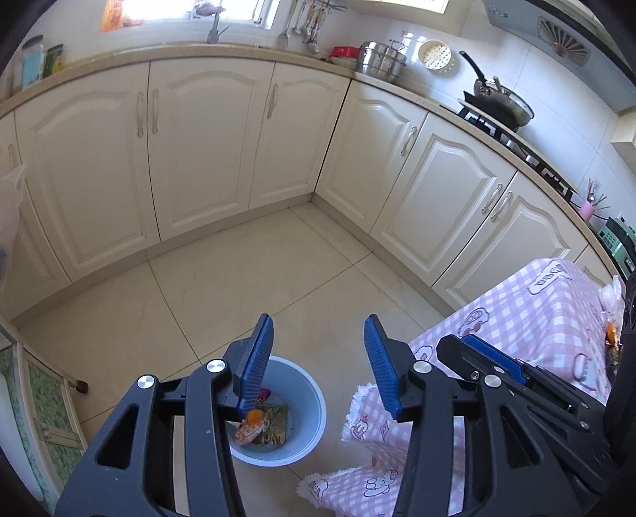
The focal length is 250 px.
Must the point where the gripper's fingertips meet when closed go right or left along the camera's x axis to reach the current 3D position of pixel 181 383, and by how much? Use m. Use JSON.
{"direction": "left", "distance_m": 0.049}

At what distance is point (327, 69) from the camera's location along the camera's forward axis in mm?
786

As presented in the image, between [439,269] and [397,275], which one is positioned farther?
[397,275]

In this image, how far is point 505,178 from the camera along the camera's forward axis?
65.4 centimetres

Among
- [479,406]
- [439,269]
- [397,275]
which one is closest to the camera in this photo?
[479,406]

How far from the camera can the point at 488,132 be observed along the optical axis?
80.1cm

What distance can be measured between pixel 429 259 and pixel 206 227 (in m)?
0.984

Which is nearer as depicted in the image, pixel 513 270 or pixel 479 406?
pixel 479 406

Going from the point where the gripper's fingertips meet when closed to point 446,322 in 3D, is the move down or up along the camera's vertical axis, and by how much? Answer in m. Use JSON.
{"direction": "down", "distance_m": 0.080}

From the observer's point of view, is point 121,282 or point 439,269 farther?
point 439,269

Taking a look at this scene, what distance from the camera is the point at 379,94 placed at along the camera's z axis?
856 millimetres

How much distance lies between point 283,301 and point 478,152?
0.921m

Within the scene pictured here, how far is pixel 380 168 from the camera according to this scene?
102.0 cm

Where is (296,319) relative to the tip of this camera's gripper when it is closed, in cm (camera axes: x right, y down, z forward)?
(-7.8, 18.3, 74.0)

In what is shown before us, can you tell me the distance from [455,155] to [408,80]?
32.93 inches

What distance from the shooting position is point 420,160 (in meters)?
0.875

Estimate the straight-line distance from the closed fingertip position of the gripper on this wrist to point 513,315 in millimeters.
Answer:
280

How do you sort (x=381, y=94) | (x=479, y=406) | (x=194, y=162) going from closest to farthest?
1. (x=479, y=406)
2. (x=194, y=162)
3. (x=381, y=94)

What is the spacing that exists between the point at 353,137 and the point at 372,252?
0.583 m

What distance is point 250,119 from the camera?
0.751 m

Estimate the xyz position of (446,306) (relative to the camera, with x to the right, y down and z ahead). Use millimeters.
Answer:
(607, 223, 1033)

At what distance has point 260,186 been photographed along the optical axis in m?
1.040

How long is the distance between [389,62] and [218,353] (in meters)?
1.602

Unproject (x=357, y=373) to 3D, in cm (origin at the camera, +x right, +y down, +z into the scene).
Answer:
(13.6, 39.5, 77.8)

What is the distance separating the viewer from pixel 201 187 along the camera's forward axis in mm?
812

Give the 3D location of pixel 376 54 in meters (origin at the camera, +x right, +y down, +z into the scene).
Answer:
(0.325, -1.131, 0.980)

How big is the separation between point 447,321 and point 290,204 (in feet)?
3.522
